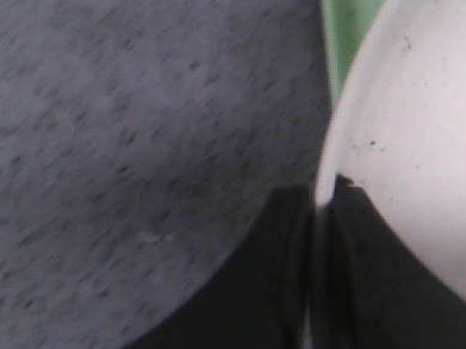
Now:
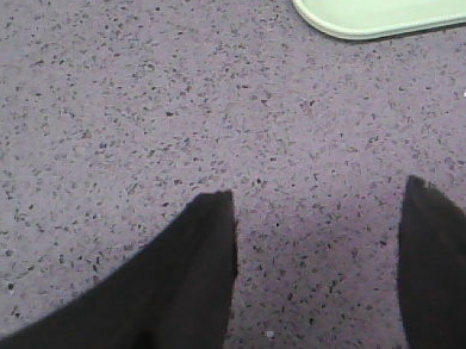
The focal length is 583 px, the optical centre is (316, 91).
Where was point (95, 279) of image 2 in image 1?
out of view
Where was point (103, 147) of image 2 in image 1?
out of view
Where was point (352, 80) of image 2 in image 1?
hidden
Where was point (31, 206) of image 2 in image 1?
out of view
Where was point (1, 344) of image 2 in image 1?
on the gripper
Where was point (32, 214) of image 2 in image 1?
out of view
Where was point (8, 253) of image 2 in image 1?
out of view
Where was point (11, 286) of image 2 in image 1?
out of view
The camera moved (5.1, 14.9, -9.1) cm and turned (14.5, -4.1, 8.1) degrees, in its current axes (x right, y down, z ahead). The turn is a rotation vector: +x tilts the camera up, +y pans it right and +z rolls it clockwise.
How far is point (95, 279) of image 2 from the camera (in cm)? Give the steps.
Match in image 1: out of view, so can't triangulate
Depth by eye ~ 23.6 cm
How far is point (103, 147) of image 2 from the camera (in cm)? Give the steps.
Match in image 1: out of view, so can't triangulate
Depth by eye ~ 26.3 cm
